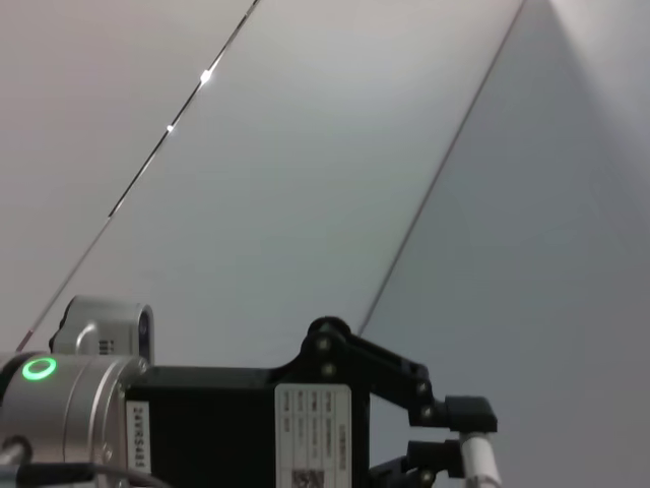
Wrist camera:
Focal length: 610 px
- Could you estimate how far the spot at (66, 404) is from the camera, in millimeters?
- 201mm
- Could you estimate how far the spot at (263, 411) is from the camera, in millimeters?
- 206mm
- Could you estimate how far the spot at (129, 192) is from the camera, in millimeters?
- 697mm
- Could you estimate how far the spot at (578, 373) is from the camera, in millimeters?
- 581mm
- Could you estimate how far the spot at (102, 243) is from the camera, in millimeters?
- 679mm
